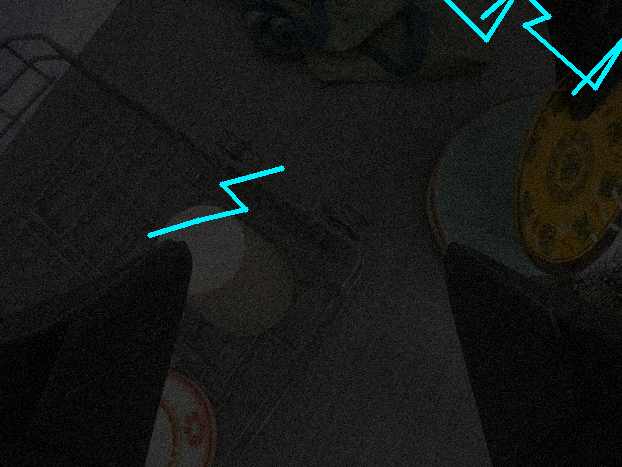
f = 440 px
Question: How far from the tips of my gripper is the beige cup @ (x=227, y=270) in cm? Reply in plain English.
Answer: From the end effector fingertips to the beige cup @ (x=227, y=270) it is 14.4 centimetres.

